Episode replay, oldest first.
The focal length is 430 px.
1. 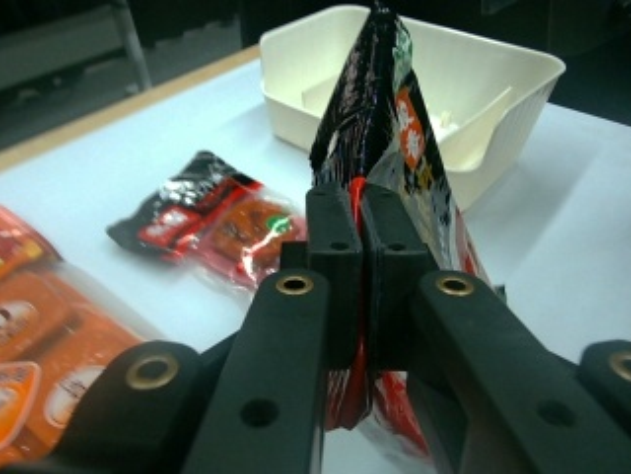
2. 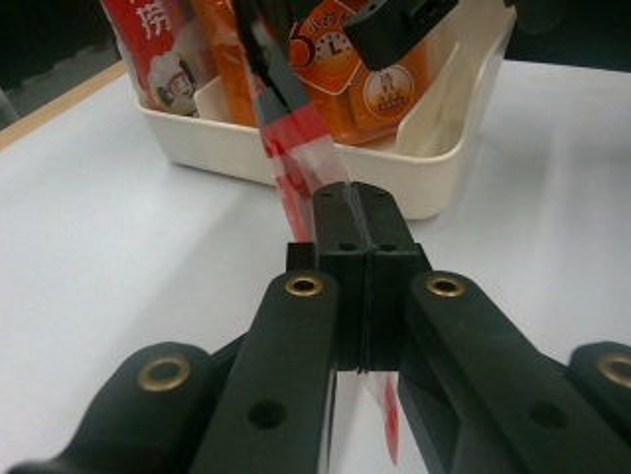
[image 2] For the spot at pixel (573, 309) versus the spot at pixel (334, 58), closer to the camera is the spot at pixel (573, 309).
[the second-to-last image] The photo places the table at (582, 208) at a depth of 35 cm.
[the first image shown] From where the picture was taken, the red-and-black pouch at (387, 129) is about 14 cm away.
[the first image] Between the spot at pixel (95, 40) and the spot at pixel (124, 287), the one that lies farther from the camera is the spot at pixel (95, 40).
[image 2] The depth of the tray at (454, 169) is 23 cm.
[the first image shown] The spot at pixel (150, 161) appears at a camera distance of 41 cm.
